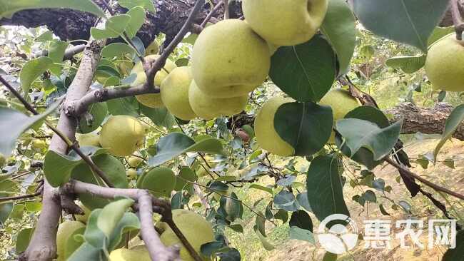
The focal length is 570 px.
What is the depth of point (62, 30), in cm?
113.4
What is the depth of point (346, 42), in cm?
59.2
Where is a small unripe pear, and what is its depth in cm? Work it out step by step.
Pixel: (122, 135)
Edges: (100, 140), (144, 130)
Apparent size = sqrt((144 - 100)^2 + (140 - 130)^2) = 45 px
True size ≈ 7.1 cm
Distance = focal length * true size / apparent size = 570 * 7.1 / 45 = 89.9 cm
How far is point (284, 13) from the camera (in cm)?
54.5
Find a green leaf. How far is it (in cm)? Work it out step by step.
Pixel: (183, 147)
Edges: (148, 159), (220, 142)
Apparent size = sqrt((220 - 148)^2 + (159 - 142)^2) = 74 px
True size ≈ 8.6 cm
Distance = focal length * true size / apparent size = 570 * 8.6 / 74 = 66.2 cm
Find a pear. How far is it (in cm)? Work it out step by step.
Pixel: (230, 59)
Edges: (198, 86), (258, 36)
Apparent size = sqrt((258 - 198)^2 + (86 - 36)^2) = 78 px
True size ≈ 8.2 cm
Distance = focal length * true size / apparent size = 570 * 8.2 / 78 = 59.9 cm
